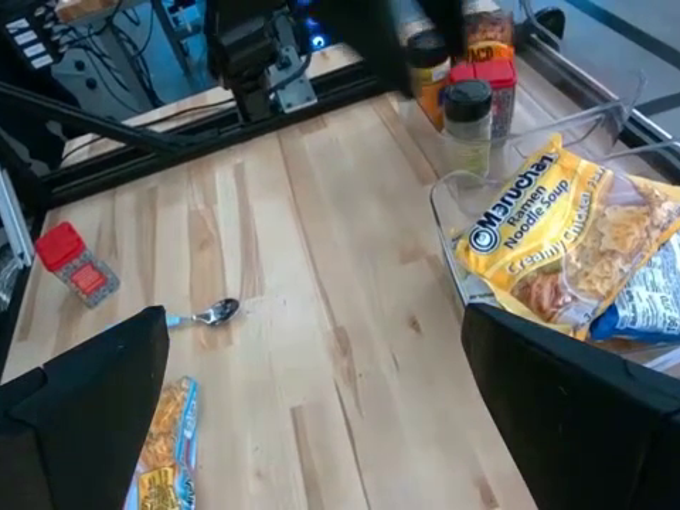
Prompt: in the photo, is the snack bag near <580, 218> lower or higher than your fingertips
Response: Higher.

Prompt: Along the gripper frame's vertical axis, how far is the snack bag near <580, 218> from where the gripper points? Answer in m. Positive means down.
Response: 0.038

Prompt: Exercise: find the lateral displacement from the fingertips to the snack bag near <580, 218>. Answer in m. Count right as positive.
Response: 0.204

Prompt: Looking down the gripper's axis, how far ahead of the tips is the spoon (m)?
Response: 0.330

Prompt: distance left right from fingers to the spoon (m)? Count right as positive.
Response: -0.078

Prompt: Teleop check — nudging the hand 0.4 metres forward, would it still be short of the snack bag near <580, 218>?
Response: No.

